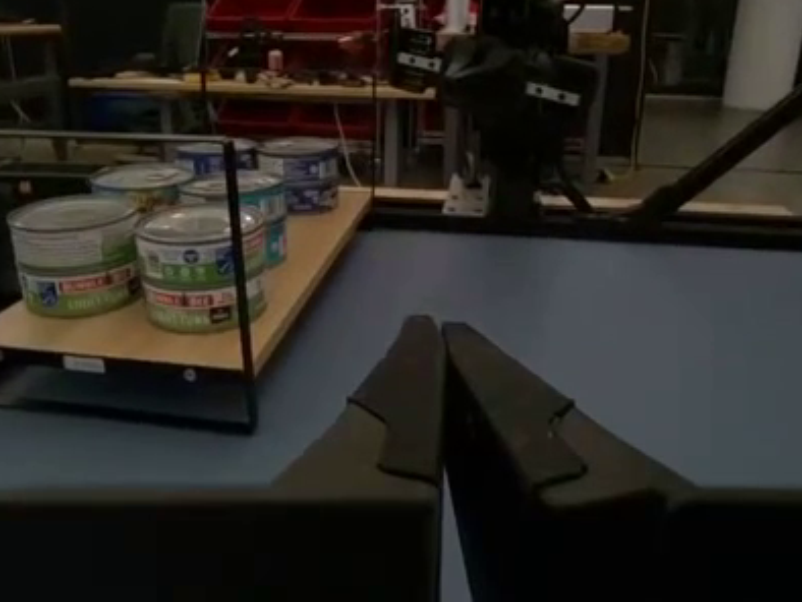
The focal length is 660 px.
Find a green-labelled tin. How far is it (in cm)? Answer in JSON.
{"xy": [147, 184], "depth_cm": 53.0}
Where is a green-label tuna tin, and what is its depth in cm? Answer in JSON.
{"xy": [70, 232], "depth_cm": 42.2}
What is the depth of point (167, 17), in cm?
355.9
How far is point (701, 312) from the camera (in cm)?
55.0
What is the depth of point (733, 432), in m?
0.397
